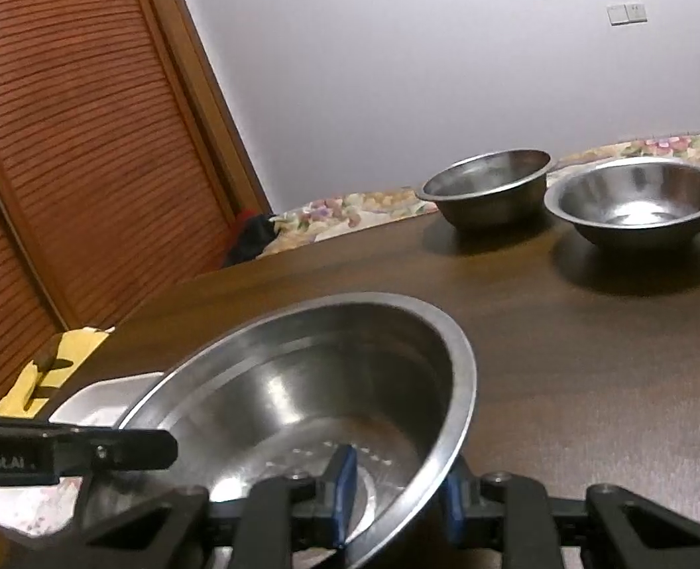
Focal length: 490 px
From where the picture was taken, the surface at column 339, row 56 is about 2211 millimeters away.
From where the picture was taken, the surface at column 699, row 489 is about 133 millimeters away.
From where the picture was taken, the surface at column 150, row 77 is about 1326 millimeters away.
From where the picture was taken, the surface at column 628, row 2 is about 1613 millimeters away.
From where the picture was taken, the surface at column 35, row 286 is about 954 millimeters away.
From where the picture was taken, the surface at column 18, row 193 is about 908 millimeters away.
